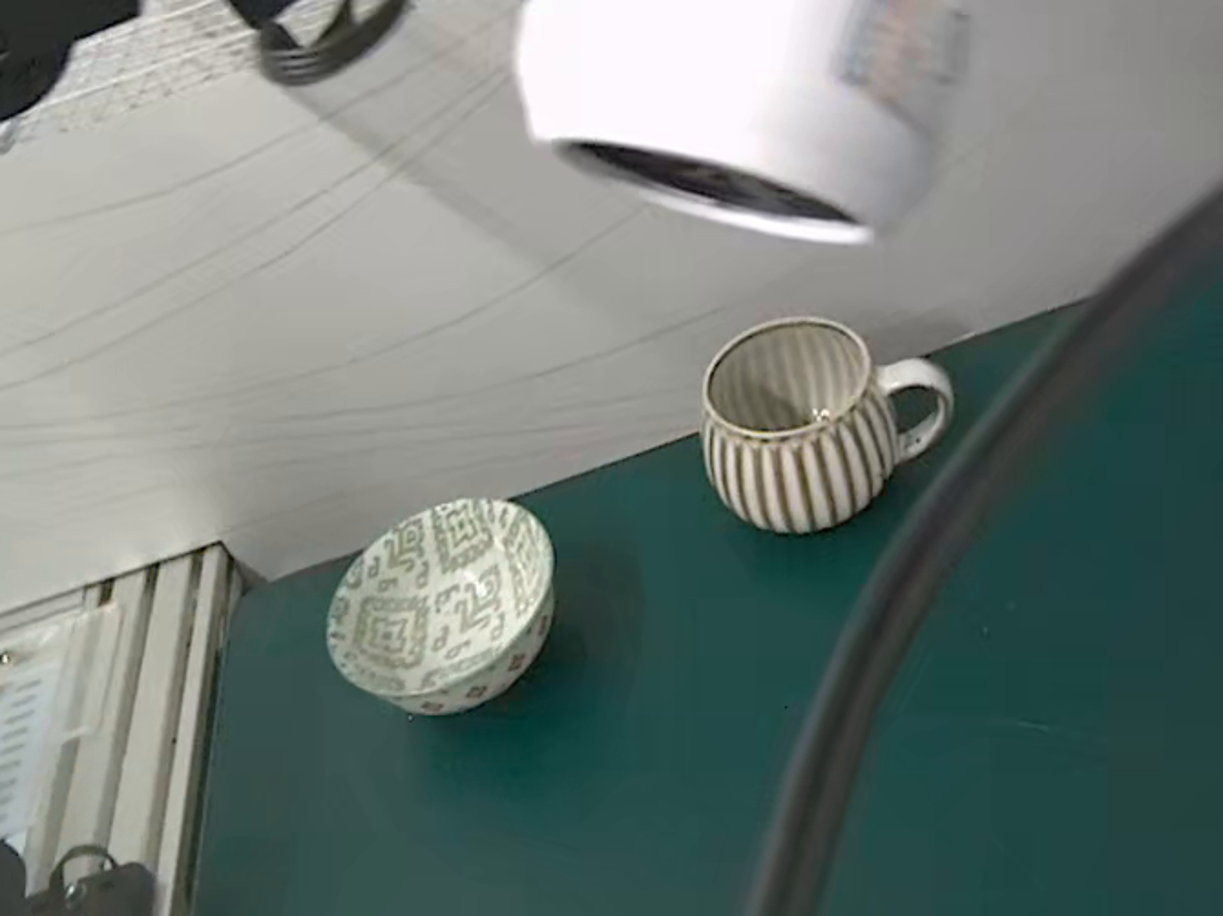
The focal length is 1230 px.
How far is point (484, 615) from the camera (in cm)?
66.9
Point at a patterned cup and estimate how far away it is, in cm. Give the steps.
Pixel: (804, 446)
Edges: (773, 529), (854, 333)
Apparent size = sqrt((854 - 773)**2 + (529 - 333)**2) = 212 px
Actual size ~ 10.6 cm
Depth = focal length * actual size / apparent size = 1230 * 10.6 / 212 = 61.5 cm
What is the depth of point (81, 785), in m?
0.67
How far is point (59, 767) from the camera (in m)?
0.69
